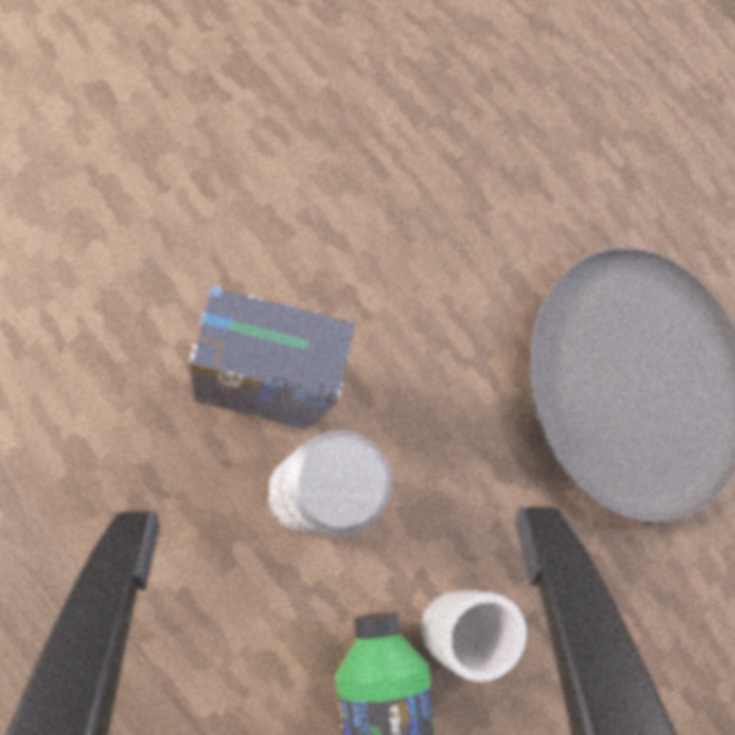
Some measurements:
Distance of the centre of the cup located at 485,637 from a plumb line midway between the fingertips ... 6.6 inches
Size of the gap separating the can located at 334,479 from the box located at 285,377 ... 0.7 inches
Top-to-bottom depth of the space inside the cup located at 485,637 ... 2.1 inches
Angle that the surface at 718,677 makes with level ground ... 0°
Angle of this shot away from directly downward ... 19°
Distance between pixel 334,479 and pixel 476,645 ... 8.3 inches
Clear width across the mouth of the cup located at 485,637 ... 1.9 inches
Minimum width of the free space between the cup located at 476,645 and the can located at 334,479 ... 3.5 inches
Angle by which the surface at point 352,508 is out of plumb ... 90°
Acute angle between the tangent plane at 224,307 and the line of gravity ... 90°
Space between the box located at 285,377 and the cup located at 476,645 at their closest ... 5.8 inches
